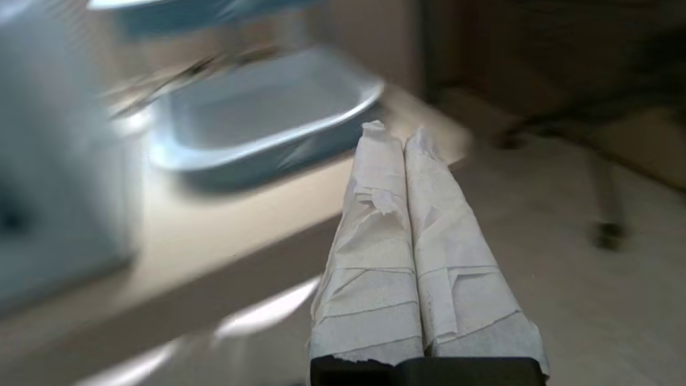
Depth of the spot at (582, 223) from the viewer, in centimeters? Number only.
168.2
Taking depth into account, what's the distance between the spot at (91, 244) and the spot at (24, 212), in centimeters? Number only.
7.2
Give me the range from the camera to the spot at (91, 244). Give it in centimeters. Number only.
50.2
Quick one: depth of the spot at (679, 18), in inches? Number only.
53.1
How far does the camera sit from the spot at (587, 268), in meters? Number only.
1.521
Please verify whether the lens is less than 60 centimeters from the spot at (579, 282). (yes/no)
No.
